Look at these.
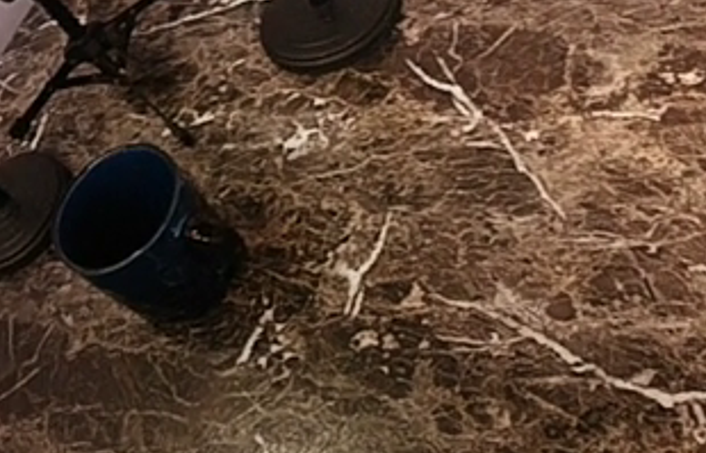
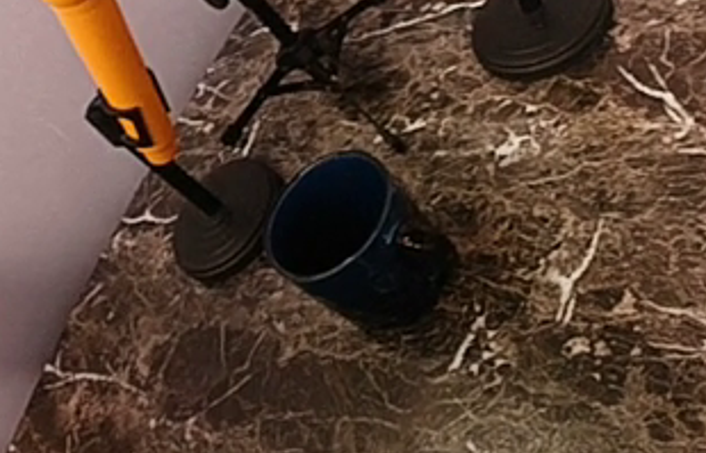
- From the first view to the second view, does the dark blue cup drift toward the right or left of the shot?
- right
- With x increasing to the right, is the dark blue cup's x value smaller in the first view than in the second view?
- yes
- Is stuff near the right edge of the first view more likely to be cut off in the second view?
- yes
